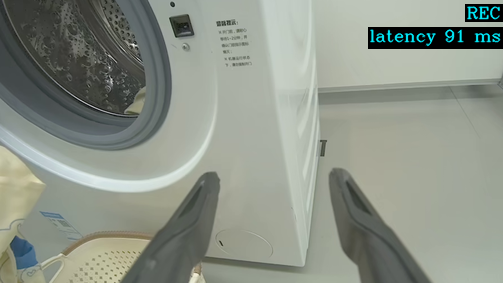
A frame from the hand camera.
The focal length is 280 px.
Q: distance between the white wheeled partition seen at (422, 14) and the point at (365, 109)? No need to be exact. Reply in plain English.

About 31 cm, straight-line.

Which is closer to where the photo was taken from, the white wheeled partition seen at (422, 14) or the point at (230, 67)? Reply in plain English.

The point at (230, 67) is closer to the camera.

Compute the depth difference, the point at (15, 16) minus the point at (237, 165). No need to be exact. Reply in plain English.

By about 8 cm.

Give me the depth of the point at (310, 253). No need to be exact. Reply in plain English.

55 cm.

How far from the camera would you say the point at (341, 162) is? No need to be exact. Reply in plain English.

Roughly 73 cm from the viewpoint.

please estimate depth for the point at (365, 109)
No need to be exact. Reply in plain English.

Around 88 cm.

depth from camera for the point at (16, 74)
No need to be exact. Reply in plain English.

46 cm.

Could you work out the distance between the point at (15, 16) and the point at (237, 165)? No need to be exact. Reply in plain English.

Roughly 44 cm in a straight line.

